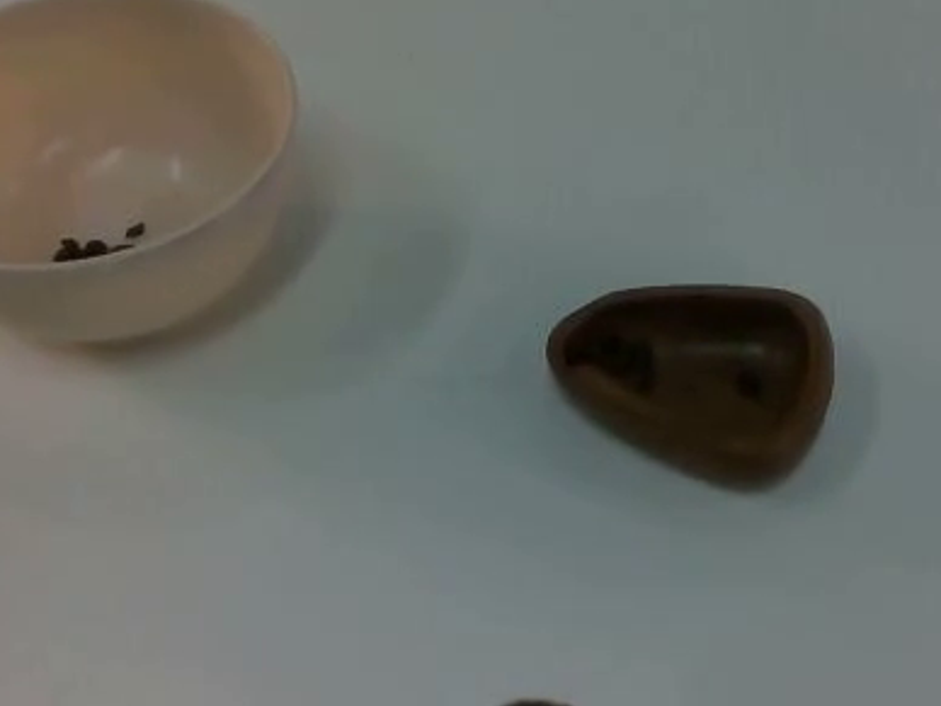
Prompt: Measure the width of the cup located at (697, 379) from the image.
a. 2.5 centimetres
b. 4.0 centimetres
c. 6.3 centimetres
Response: c.

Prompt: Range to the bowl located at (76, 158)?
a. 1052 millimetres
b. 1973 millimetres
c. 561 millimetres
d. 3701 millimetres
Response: c.

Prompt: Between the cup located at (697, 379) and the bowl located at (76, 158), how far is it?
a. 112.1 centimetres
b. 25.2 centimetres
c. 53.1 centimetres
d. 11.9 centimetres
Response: b.

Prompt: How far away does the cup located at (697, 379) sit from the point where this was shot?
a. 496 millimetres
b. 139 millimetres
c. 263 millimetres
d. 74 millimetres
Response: a.

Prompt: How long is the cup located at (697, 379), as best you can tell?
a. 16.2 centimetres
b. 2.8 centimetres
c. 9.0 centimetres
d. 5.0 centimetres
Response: c.

